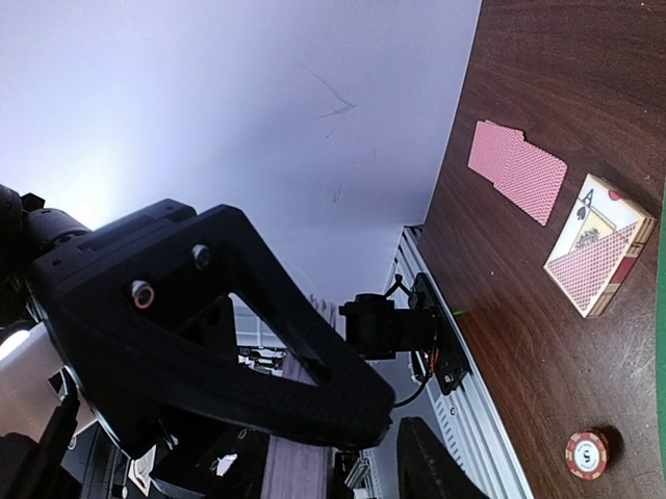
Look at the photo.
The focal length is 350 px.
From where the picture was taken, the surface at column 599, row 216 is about 8.2in away.
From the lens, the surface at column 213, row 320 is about 4.2in away.
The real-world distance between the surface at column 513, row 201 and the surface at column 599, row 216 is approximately 5.4in.
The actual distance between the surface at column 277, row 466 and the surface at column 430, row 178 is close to 23.3in.
